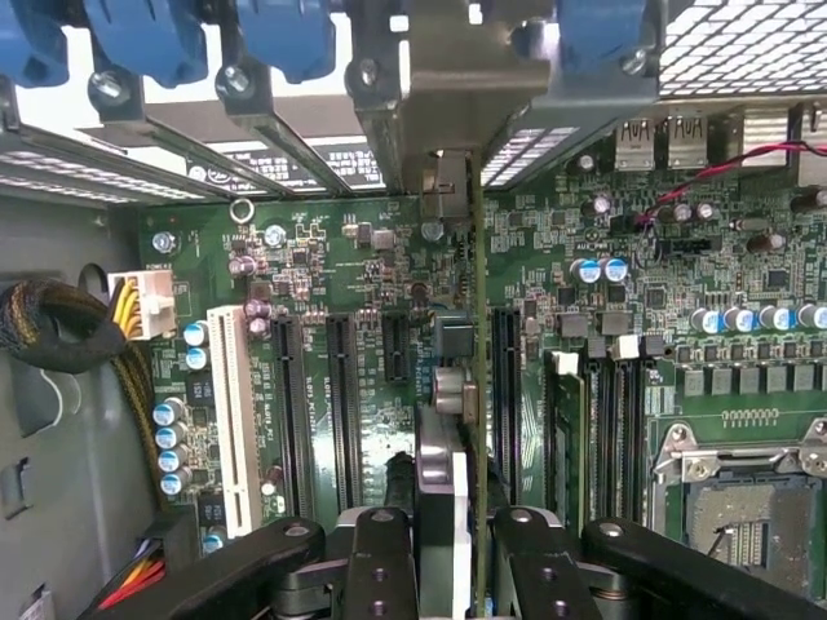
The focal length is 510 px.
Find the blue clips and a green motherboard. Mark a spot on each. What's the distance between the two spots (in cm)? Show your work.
Blue clips: pixel (292, 34), depth ≈ 6.7 cm
Green motherboard: pixel (322, 258), depth ≈ 18.9 cm
Gap across the image ≈ 2.4 cm
Depth gap = 18.9 − 6.7 = 12.2 cm
Total distance = √(gap across the image² + depth gap²) = √(2.4² + 12.2²) = 12.4 cm
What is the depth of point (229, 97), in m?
0.08
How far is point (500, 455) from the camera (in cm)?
19.3
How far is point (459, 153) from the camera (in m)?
0.12
